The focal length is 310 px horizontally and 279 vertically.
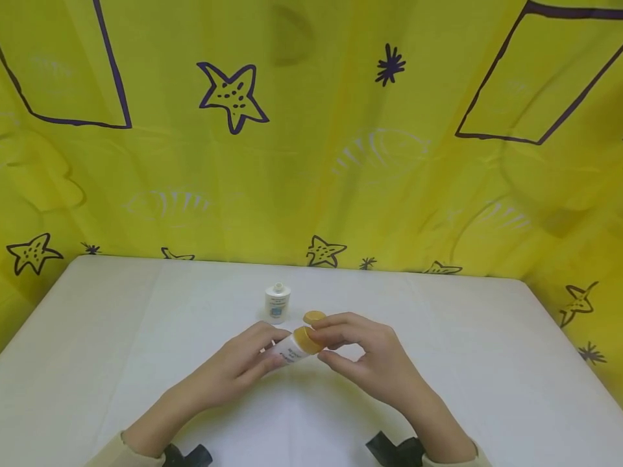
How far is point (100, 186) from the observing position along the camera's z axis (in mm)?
491

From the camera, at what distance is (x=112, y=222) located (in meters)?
0.56

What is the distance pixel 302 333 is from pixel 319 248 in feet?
0.92

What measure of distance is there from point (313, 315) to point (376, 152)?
13.00 inches

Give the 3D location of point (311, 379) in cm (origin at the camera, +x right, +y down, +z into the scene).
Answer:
(0.0, 26.1, 49.3)

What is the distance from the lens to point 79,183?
19.13 inches

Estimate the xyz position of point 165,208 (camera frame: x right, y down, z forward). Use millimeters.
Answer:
(-264, -49, 533)

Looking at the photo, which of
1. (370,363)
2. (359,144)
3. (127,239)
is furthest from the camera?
(127,239)

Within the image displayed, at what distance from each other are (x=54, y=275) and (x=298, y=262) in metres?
0.52

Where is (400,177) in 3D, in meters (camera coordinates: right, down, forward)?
(0.147, -0.103, 0.529)

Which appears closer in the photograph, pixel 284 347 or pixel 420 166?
pixel 284 347

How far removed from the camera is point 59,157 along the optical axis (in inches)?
17.54

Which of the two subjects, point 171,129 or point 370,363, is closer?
point 370,363

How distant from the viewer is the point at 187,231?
592mm

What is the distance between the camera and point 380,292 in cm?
66.2

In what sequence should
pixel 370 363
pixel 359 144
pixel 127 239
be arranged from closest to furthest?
pixel 370 363, pixel 359 144, pixel 127 239

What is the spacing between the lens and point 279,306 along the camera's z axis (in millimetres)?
521

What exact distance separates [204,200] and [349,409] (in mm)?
447

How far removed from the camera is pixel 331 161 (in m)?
0.49

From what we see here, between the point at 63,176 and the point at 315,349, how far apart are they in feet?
1.67

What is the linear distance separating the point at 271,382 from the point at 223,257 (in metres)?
0.30

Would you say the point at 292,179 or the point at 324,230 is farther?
the point at 324,230

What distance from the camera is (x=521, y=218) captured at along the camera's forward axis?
1.989ft
